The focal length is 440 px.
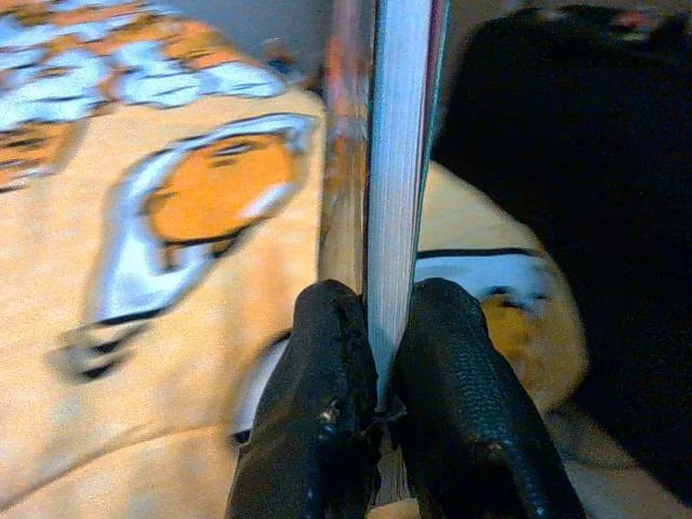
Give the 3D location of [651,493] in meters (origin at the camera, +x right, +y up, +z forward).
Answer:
(0.556, -0.427, 0.799)

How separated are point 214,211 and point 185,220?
2.2 cm

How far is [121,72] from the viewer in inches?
23.33

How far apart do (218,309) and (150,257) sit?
0.070 metres

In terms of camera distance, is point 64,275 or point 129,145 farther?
point 129,145

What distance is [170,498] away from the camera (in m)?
0.230

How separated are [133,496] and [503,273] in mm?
275

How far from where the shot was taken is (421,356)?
0.068 meters

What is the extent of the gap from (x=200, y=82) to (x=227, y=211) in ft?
0.979

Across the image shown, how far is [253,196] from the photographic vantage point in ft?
1.159

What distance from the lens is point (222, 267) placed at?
0.981ft

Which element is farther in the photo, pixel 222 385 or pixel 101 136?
pixel 101 136

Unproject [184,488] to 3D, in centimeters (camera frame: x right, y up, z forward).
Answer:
(-8.4, -12.2, 23.4)

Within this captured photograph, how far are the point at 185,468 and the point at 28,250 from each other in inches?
7.92

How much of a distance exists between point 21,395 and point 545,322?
0.353 metres

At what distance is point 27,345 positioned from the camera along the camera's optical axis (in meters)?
0.257

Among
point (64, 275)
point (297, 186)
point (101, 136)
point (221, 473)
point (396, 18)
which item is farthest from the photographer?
point (101, 136)

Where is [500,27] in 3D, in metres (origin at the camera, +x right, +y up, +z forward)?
(0.286, 0.419, 0.802)

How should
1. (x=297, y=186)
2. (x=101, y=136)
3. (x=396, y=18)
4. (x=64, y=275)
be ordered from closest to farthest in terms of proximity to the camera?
1. (x=396, y=18)
2. (x=64, y=275)
3. (x=297, y=186)
4. (x=101, y=136)

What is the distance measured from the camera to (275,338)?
0.270m

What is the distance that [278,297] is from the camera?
0.285 meters

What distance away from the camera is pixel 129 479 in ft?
0.746

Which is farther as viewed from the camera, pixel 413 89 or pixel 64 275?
pixel 64 275
